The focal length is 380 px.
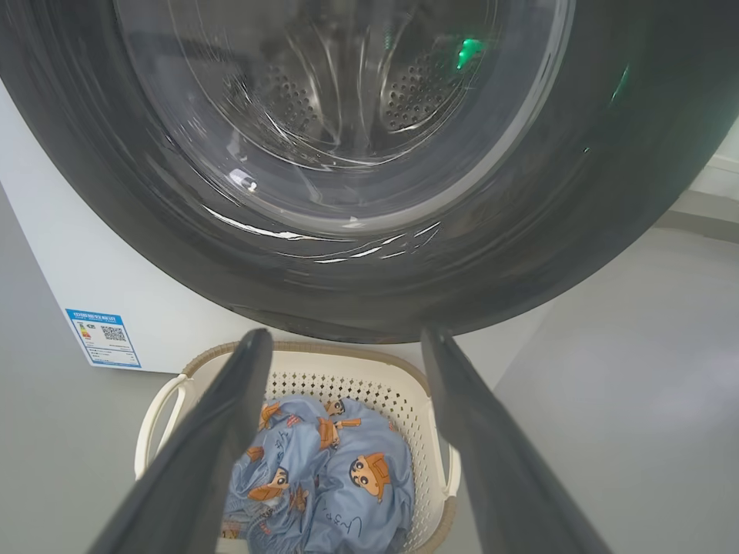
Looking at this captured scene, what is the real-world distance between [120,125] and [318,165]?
171mm

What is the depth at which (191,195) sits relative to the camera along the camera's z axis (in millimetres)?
343

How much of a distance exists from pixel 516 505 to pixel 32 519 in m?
0.566

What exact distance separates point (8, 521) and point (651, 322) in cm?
117.9

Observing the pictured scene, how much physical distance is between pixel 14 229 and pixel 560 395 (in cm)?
110.8

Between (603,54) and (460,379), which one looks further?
(603,54)

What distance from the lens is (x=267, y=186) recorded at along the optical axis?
374 mm

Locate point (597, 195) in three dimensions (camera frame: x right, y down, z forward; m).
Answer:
(0.187, -0.067, 0.317)

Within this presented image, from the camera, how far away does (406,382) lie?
0.477 meters

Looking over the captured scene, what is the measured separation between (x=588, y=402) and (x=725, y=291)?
755 mm

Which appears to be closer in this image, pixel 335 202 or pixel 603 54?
pixel 603 54

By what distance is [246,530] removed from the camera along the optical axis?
40.0cm

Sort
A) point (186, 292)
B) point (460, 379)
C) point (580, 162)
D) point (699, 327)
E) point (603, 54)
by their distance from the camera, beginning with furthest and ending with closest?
point (699, 327), point (186, 292), point (580, 162), point (603, 54), point (460, 379)

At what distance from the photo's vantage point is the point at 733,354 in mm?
844

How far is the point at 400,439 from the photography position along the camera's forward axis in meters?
0.467

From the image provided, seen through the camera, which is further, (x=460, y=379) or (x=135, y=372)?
(x=135, y=372)

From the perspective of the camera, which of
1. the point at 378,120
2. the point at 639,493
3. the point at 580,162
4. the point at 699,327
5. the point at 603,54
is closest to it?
the point at 603,54

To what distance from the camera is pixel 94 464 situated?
44.5 cm

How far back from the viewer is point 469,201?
346mm

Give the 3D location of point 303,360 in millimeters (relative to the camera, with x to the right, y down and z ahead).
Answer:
(-83, 108, 480)

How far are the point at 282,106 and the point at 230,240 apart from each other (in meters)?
0.134

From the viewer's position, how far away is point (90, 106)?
293 millimetres

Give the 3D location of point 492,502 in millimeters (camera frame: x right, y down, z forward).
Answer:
(22, 41, 67)
